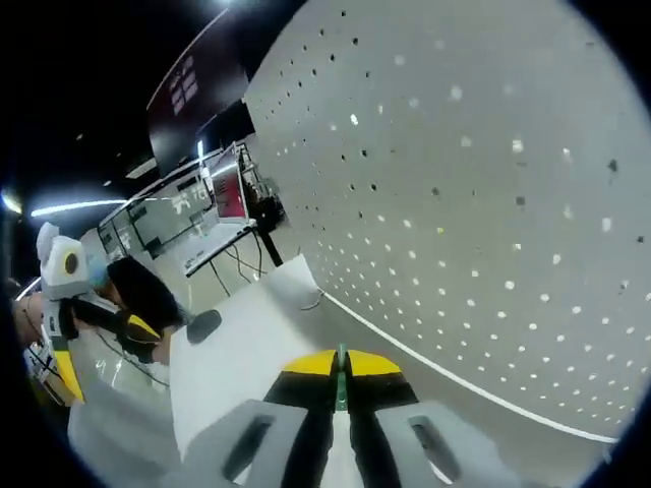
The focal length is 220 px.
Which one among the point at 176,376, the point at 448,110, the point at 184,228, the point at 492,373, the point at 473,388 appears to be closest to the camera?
the point at 448,110

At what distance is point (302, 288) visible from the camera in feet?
1.453

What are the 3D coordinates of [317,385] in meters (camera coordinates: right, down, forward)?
(-0.008, 0.051, 0.069)

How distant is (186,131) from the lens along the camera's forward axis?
47.3 centimetres

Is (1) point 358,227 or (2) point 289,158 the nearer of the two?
(1) point 358,227

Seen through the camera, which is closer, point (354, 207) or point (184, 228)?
point (354, 207)

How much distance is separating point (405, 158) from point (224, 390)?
375 millimetres

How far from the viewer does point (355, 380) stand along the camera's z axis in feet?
0.245

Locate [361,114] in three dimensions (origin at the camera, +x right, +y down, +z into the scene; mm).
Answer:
(15, -91, 123)

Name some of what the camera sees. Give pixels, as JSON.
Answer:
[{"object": "thin green hook", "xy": [340, 375]}]

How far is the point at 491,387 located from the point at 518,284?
5.38 inches

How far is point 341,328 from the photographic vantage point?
1.038 feet

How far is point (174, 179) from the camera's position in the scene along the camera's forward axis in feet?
15.151

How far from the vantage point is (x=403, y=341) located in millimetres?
243

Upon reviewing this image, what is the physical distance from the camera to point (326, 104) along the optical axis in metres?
0.141

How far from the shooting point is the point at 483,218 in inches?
3.79

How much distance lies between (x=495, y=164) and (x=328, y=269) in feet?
0.887

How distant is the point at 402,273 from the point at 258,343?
282 mm
